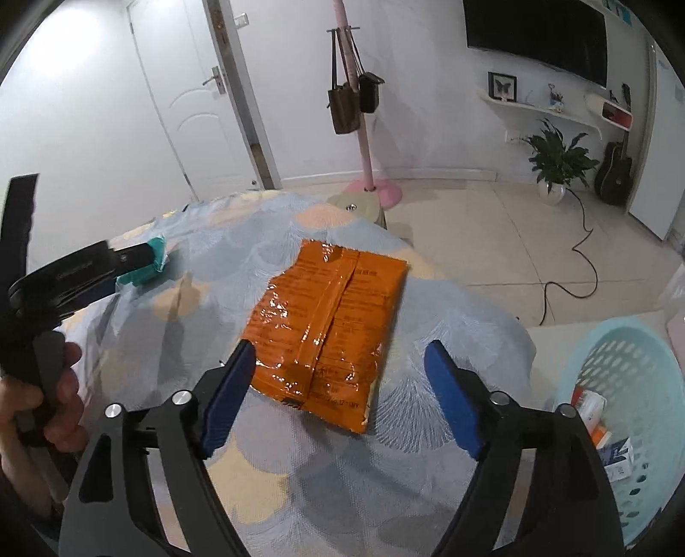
Query: How far back from the lens is the spot at x=337, y=417? Give it in m.
Result: 0.106 m
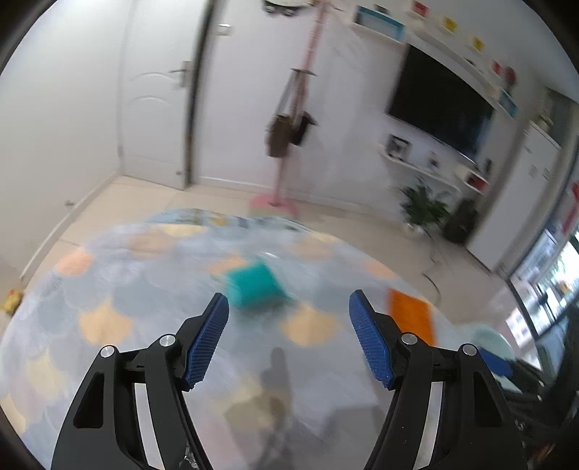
Query: How far back from the lens is the spot at x=273, y=94? Give it in m.
Result: 1.227 m
